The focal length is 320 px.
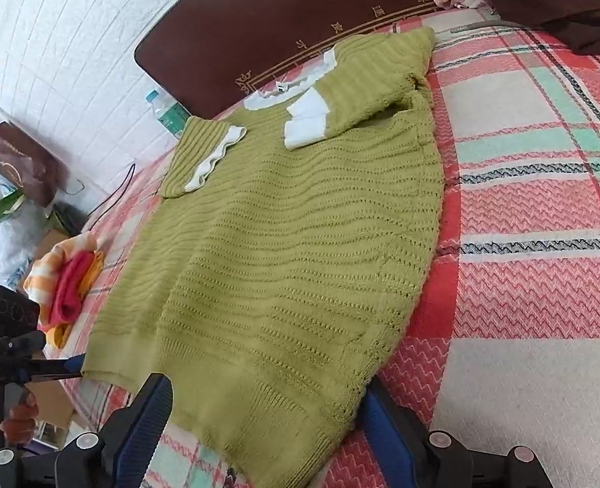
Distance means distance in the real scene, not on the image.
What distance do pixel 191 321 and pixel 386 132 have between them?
0.18 m

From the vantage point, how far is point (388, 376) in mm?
114

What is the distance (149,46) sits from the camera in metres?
0.52

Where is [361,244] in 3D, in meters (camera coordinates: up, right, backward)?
(0.000, 0.031, -0.154)

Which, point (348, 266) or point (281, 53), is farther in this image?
point (281, 53)

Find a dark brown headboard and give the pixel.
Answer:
(287,12)

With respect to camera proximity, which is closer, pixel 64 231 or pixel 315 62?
pixel 315 62

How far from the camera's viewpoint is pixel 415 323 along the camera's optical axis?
0.399 feet

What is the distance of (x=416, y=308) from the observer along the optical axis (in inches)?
4.93

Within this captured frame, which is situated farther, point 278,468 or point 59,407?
point 59,407

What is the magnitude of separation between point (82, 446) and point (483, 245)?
0.536 ft

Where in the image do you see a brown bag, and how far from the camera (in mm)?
(21, 160), 788 mm

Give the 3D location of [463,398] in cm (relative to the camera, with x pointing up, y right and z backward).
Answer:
(-5.1, 6.0, -9.1)

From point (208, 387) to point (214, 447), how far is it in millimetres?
35

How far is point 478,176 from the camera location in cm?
14.8

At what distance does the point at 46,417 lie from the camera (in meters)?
0.91

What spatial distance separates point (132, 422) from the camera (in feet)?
0.23

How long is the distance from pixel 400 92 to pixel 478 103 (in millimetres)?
58

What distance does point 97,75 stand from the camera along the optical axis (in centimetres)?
60.3
